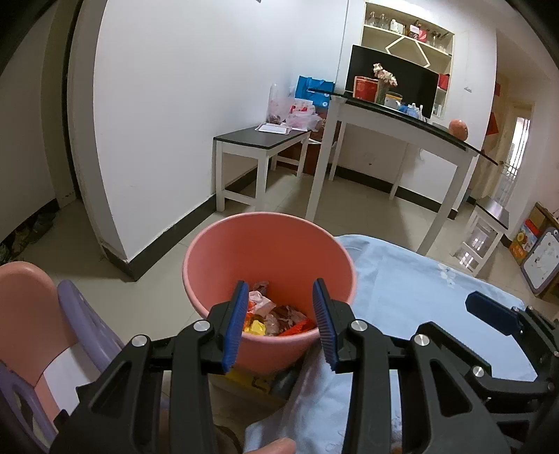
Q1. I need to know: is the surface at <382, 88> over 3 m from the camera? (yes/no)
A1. No

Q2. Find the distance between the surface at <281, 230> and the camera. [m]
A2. ~0.362 m

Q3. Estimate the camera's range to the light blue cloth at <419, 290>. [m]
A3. ~0.297 m

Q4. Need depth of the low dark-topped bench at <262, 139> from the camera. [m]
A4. ~1.061 m

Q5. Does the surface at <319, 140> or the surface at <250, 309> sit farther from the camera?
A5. The surface at <319, 140>

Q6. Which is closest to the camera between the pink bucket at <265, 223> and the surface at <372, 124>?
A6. The pink bucket at <265, 223>

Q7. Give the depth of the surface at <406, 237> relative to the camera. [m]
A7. ~1.335 m

